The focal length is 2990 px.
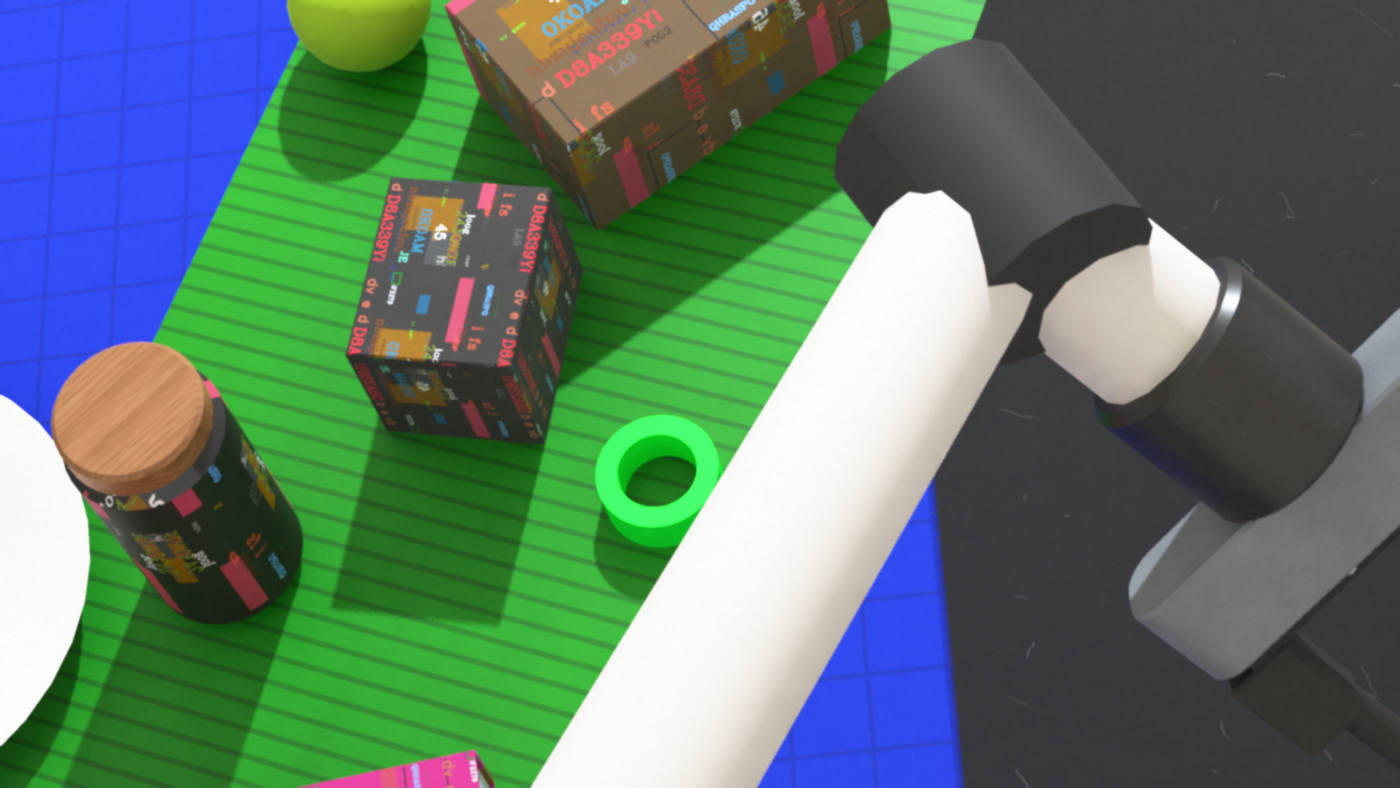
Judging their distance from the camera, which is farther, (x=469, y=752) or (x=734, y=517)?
(x=469, y=752)

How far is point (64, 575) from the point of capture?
3.912 feet

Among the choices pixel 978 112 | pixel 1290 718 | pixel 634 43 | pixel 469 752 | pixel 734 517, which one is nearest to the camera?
pixel 734 517

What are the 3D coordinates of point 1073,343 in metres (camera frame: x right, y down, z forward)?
(0.112, -0.015, 0.898)

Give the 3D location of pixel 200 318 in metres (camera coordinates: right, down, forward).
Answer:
(-0.211, -0.032, 1.260)

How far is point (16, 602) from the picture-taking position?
1.200 m

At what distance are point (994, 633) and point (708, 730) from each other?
1307 mm

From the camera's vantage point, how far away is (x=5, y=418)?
1230mm

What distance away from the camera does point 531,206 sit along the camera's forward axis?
3.870ft

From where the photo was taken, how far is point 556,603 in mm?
1171

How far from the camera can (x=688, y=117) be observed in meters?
1.228

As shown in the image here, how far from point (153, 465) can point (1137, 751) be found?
1.078 metres

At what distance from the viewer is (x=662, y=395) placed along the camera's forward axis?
1.207m

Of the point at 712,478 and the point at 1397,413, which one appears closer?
the point at 1397,413

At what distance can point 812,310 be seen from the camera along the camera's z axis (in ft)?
3.983

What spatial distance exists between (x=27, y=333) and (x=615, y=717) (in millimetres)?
568
